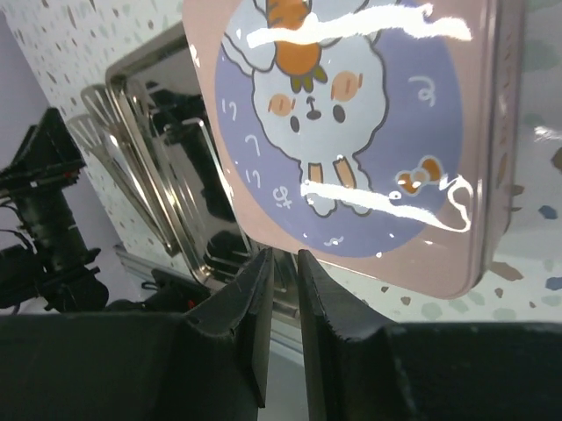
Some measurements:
direct distance the surface at <264, 380>–the surface at <33, 51> (m) = 0.737
nearest pick (the surface at <476, 267>, the surface at <299, 157>) = surface at <476, 267>
the surface at <493, 48> / the surface at <299, 157> distance (m) = 0.111
range the surface at <219, 219> to the surface at <476, 267> (m) = 0.330
distance from camera to the surface at <33, 51> (m) = 0.593
sensor-to-surface at <36, 74> distance (m) = 0.637
camera depth of the surface at <264, 380> (m) = 0.101
the surface at <219, 219> depth from viewpoint (m) = 0.443
